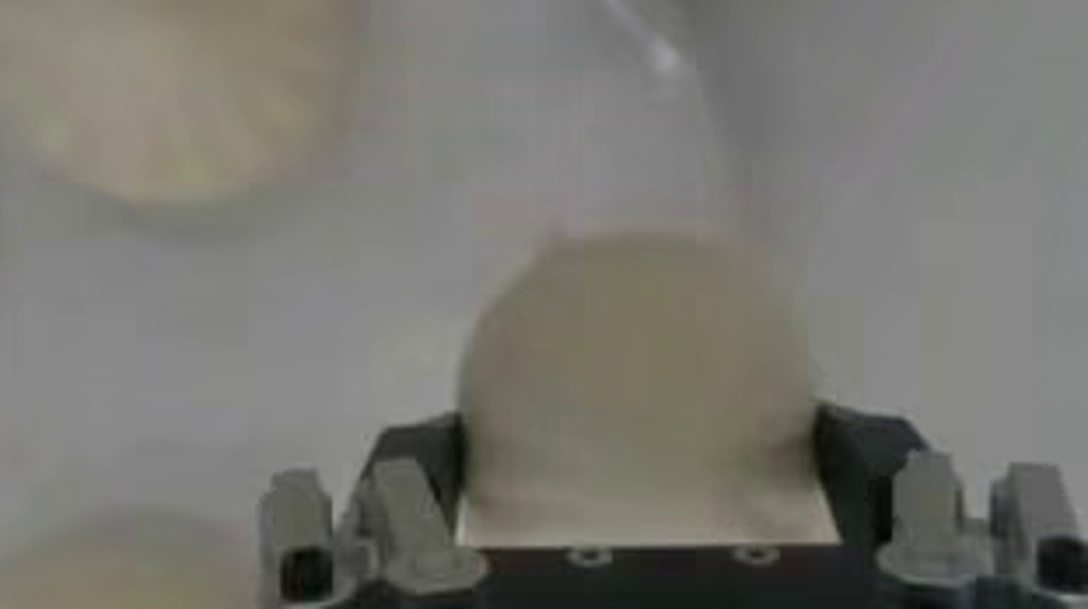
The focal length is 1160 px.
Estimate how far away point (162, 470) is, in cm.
26.9
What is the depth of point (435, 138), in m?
0.284
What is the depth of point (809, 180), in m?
0.329
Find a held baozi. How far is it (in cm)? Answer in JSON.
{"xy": [638, 383], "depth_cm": 22.3}
